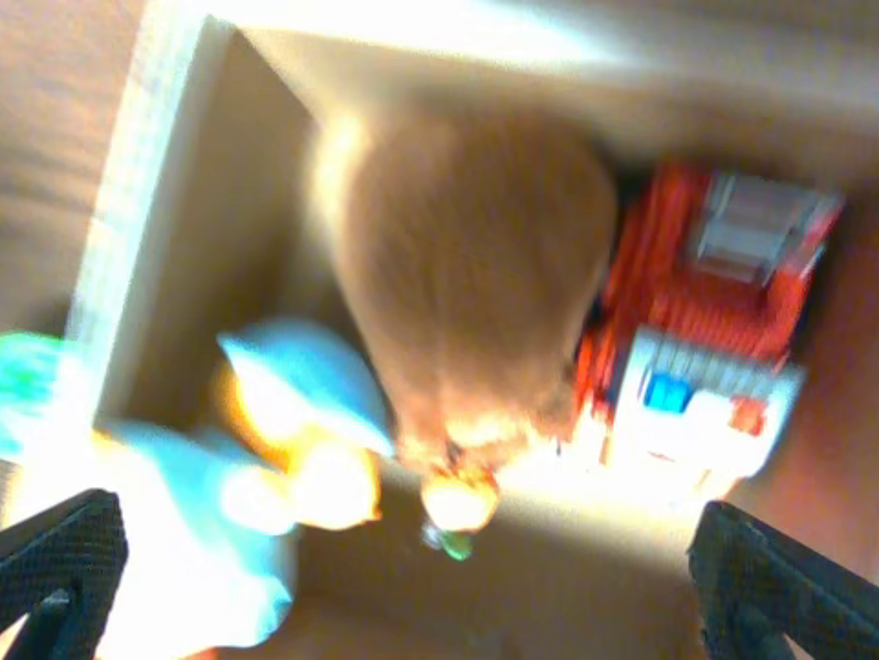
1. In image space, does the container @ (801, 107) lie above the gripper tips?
Yes.
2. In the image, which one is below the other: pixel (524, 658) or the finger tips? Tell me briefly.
Pixel (524, 658) appears below the finger tips in the image.
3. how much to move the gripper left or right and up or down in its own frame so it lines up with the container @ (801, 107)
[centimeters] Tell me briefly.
Move 8.6 cm right and 6.2 cm up.
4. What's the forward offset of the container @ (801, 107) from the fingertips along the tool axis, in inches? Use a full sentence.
The along-axis distance from the fingertips to the container @ (801, 107) works out to 2.5 in.
